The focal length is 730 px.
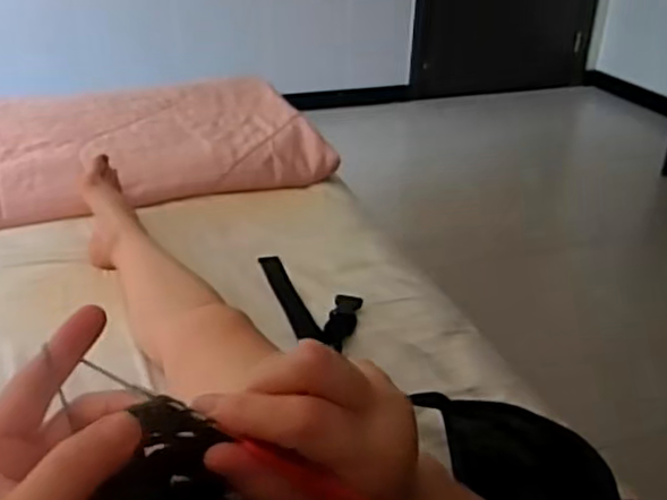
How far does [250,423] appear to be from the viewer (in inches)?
9.80

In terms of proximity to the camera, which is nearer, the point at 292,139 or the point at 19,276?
the point at 19,276

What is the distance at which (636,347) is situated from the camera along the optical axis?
1925mm

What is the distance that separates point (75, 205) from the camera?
120.9cm

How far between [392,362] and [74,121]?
864mm

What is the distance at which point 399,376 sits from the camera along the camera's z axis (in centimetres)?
86.4

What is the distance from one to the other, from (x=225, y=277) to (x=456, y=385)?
0.376 m

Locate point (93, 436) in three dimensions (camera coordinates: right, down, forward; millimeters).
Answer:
(-79, 62, 238)

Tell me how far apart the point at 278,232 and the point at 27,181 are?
1.385ft

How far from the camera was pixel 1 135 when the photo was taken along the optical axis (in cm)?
134.0

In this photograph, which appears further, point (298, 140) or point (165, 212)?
point (298, 140)

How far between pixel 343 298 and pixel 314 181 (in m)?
0.401

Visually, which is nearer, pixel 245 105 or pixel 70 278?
pixel 70 278

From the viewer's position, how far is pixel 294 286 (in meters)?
1.032

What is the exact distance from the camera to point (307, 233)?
1152mm

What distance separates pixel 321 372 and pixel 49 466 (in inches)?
3.66

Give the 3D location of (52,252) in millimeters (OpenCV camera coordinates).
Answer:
(-427, 5, 1112)

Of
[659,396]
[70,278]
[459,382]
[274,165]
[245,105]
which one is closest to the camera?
[459,382]

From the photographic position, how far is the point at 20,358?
0.876 meters

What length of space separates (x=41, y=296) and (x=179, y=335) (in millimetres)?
298

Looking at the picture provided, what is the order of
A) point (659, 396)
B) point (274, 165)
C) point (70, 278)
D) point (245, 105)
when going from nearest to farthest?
point (70, 278)
point (274, 165)
point (245, 105)
point (659, 396)

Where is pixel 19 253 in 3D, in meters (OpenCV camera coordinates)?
(-0.475, 0.007, 1.107)

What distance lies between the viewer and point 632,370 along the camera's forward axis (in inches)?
75.96
